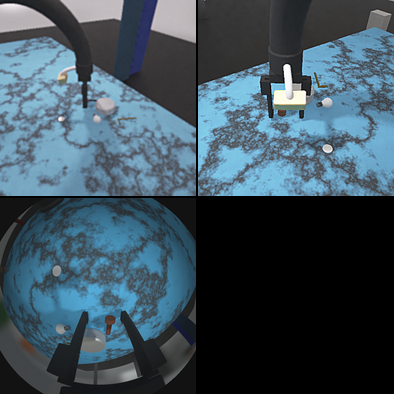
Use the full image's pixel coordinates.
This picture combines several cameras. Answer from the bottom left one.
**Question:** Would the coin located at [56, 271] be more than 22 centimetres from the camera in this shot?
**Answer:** No

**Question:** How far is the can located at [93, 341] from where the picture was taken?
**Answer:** 13.5 centimetres.

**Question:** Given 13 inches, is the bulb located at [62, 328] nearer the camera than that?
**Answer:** Yes

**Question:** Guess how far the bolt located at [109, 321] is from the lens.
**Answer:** That's 12.9 centimetres.

